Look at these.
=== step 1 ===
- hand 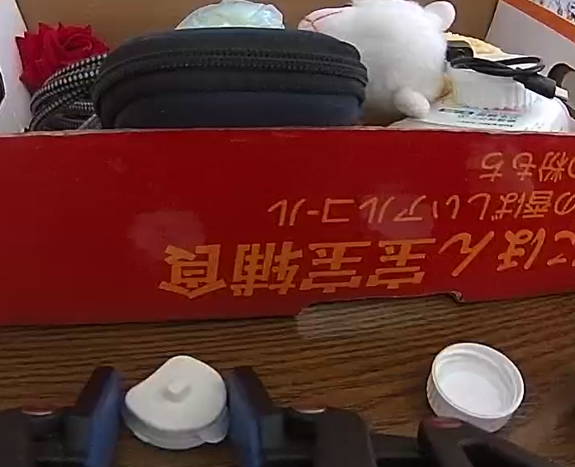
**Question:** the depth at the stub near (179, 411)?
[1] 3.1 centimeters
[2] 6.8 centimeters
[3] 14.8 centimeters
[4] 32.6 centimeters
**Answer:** 3

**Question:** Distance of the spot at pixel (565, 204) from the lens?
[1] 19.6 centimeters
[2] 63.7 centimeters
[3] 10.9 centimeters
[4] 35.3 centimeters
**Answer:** 1

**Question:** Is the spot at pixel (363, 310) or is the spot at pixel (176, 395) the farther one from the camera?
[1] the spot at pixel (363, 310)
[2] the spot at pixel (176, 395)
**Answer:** 1

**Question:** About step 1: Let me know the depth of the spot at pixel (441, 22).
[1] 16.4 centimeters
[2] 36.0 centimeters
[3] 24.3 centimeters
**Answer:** 3

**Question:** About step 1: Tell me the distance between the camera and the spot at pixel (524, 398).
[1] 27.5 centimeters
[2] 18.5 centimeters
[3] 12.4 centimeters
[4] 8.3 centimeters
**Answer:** 2

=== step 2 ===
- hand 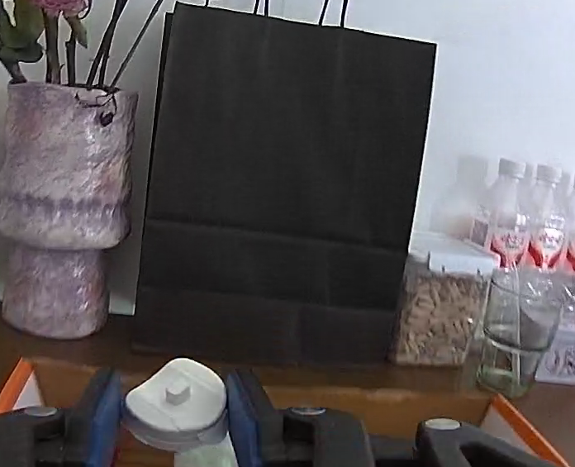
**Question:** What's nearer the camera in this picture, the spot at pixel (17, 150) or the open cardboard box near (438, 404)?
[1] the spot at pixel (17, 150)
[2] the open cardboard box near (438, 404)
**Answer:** 2

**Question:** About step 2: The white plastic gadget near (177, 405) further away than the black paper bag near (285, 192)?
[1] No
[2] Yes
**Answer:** 1

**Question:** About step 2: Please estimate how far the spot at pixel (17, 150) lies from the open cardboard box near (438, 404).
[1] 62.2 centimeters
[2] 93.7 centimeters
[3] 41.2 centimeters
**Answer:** 3

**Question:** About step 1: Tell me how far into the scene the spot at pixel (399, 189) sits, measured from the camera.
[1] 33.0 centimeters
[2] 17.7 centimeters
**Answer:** 2

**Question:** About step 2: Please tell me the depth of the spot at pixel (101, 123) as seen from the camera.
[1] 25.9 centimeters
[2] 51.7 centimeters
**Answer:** 2

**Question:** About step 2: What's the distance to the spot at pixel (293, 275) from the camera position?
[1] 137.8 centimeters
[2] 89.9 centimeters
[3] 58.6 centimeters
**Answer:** 3

